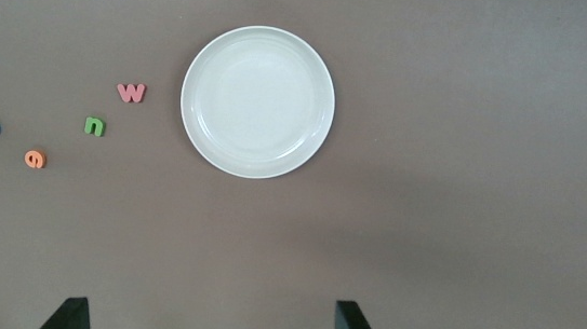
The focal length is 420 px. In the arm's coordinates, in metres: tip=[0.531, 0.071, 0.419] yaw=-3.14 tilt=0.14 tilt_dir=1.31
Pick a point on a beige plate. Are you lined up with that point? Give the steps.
Beige plate: pixel (258, 104)
Spot straight below the gripper: (243, 126)
Gap right in the picture ≈ 0.021 m
Gap up in the picture ≈ 0.031 m
Picture right, in the arm's axes = (cos(yaw), sin(yaw)) = (cos(-3.14), sin(-3.14)) = (-1.000, -0.002)
Picture up, in the arm's axes = (-sin(yaw), cos(yaw)) = (0.002, -1.000)
Move = gap right * picture right + gap up * picture up = 0.021 * (-1.000, -0.002) + 0.031 * (0.002, -1.000) = (-0.021, -0.031) m
Target = tip + move = (0.531, 0.071) + (-0.021, -0.031) = (0.510, 0.040) m
Distance to move = sqrt((-0.021)^2 + (-0.031)^2) = 0.037 m
Lined up (within 0.02 m)? 0.037 >= 0.02, so no
